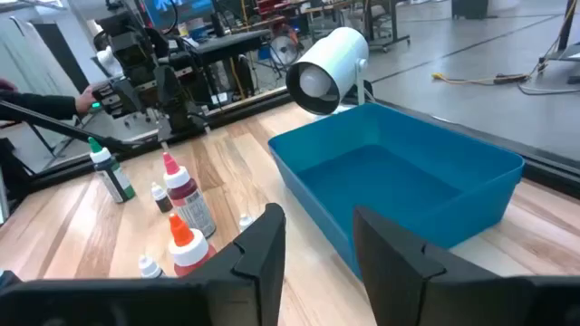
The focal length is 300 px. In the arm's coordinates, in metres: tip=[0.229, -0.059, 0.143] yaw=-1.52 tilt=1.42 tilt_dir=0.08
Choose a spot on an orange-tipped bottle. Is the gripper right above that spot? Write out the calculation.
Orange-tipped bottle: pixel (192, 250)
Where the gripper would land: below the picture
Gap right in the picture ≈ -0.102 m
Gap up in the picture ≈ 0.077 m
Picture right, in the arm's axes = (cos(yaw), sin(yaw)) = (cos(-1.52), sin(-1.52)) = (0.051, -0.999)
Picture up, in the arm's axes = (-sin(yaw), cos(yaw)) = (0.999, 0.051)
Move = gap right × picture right + gap up × picture up = -0.102 × (0.051, -0.999) + 0.077 × (0.999, 0.051) = (0.072, 0.106) m
New position = tip + move = (0.229, -0.059) + (0.072, 0.106) = (0.301, 0.047) m
Distance to move = √(0.072² + 0.106²) = 0.128 m
Lined up (within 0.02 m)? 0.128 ≥ 0.02, so no
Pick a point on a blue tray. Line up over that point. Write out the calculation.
Blue tray: pixel (369, 158)
Where the gripper would land: below the picture
Gap right in the picture ≈ 0.082 m
Gap up in the picture ≈ 0.323 m
Picture right, in the arm's axes = (cos(yaw), sin(yaw)) = (cos(-1.52), sin(-1.52)) = (0.051, -0.999)
Picture up, in the arm's axes = (-sin(yaw), cos(yaw)) = (0.999, 0.051)
Move = gap right × picture right + gap up × picture up = 0.082 × (0.051, -0.999) + 0.323 × (0.999, 0.051) = (0.327, -0.065) m
New position = tip + move = (0.229, -0.059) + (0.327, -0.065) = (0.556, -0.124) m
Distance to move = √(0.327² + (-0.065)²) = 0.333 m
Lined up to begin with (within 0.02 m)? 0.333 ≥ 0.02, so no
